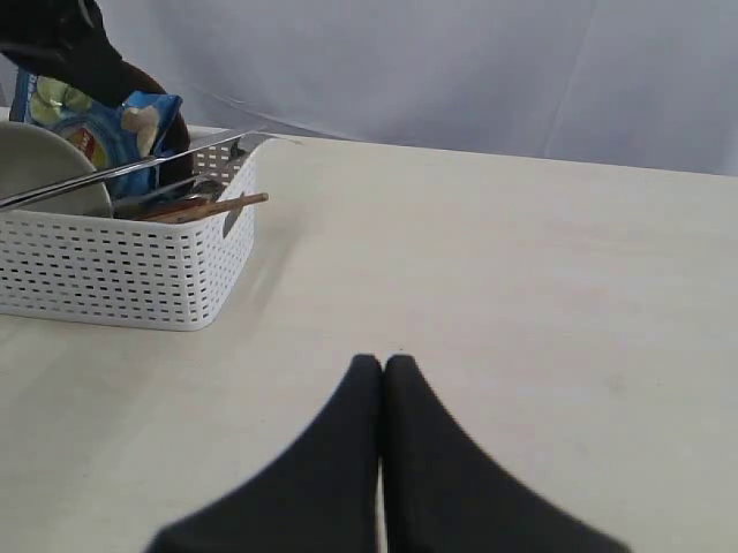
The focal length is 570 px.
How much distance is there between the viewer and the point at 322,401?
36.3 centimetres

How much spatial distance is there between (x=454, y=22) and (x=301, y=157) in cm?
38.9

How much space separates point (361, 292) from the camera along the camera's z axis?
18.11 inches

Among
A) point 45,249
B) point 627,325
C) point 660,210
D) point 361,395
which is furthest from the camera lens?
point 660,210

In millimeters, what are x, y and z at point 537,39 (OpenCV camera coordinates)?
(258, -326, 868)

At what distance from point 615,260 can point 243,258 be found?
0.330 metres

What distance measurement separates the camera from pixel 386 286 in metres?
0.468

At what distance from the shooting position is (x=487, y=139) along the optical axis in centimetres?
97.7

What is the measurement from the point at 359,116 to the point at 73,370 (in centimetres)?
73.4

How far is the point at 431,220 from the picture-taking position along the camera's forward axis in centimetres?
56.0

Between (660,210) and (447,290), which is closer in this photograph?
(447,290)

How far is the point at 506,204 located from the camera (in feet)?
1.959

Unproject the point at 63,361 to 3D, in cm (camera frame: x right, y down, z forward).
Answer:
(-20.1, 7.1, 38.0)

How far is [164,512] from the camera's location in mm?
296

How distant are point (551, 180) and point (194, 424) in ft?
1.563

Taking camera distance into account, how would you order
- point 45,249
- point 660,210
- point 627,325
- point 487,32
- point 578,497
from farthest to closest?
point 487,32, point 660,210, point 627,325, point 45,249, point 578,497

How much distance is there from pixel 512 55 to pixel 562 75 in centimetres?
8.3

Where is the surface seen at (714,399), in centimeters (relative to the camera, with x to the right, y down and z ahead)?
(23.2, 9.7, 38.5)

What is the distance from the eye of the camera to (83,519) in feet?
0.956

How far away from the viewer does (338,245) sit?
515 millimetres

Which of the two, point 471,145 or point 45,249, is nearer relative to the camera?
point 45,249

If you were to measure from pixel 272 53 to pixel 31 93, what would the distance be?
0.643 meters

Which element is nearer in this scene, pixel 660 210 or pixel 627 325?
pixel 627 325
